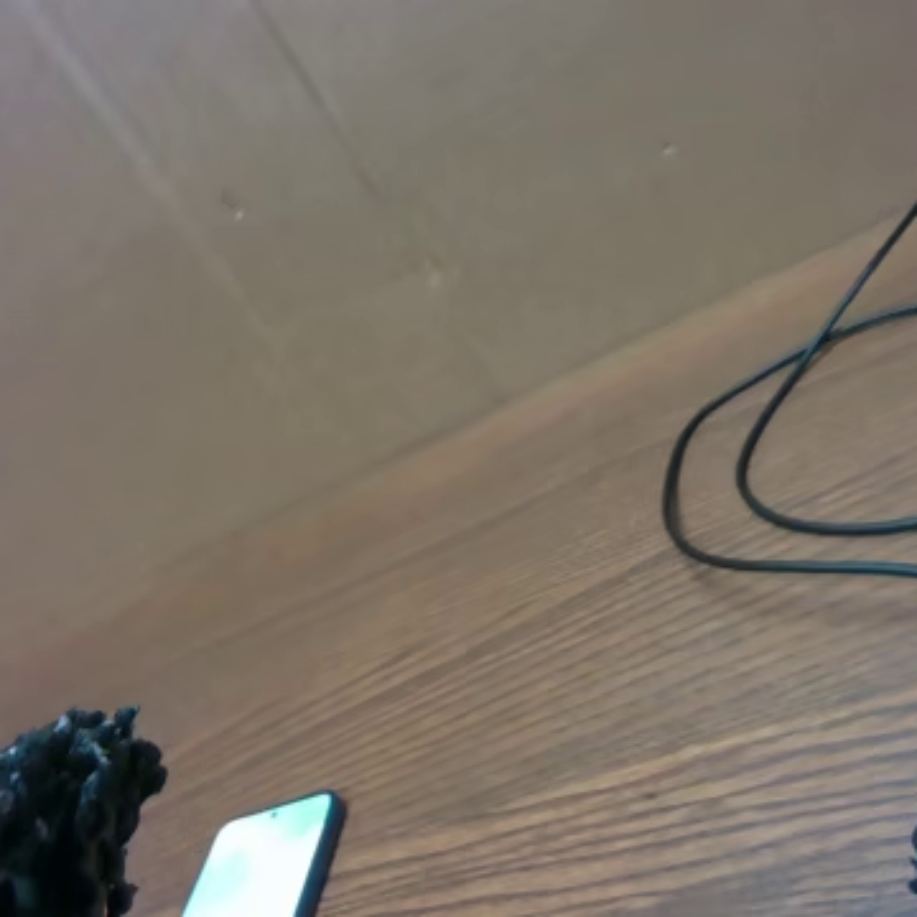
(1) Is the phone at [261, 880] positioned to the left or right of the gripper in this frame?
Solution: left
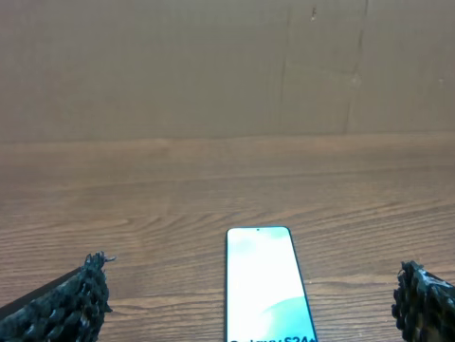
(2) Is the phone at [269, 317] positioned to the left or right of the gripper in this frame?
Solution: right
